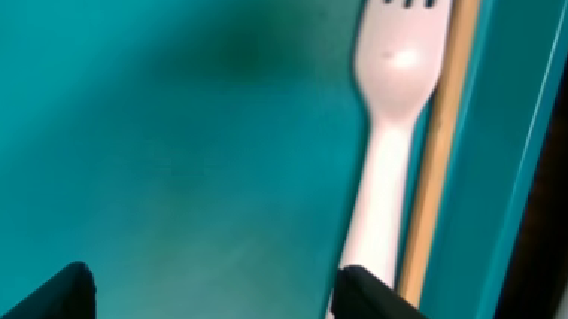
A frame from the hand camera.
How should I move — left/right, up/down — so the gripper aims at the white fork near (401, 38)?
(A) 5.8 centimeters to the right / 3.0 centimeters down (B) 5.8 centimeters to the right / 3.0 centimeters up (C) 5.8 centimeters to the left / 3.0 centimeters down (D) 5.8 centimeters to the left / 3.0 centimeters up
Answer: (B) 5.8 centimeters to the right / 3.0 centimeters up
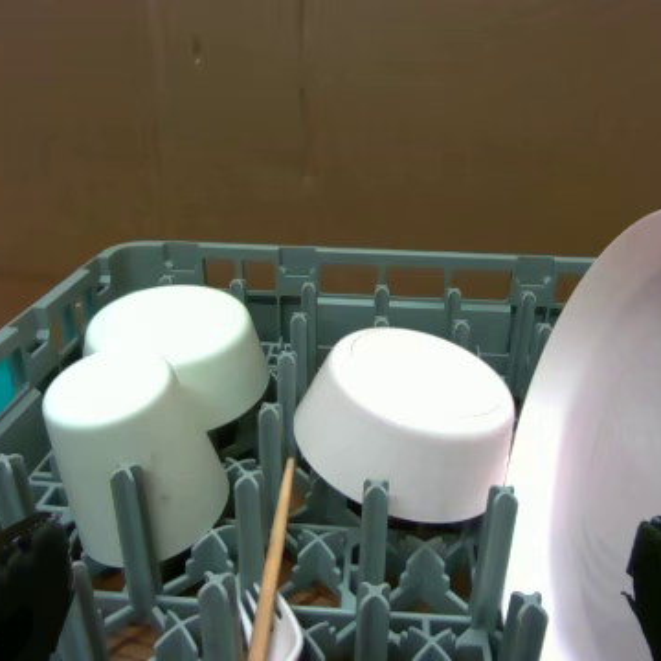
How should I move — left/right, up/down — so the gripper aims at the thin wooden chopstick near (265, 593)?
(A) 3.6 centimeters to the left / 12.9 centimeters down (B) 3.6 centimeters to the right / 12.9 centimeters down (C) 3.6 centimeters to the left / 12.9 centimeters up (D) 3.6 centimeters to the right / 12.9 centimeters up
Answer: (A) 3.6 centimeters to the left / 12.9 centimeters down
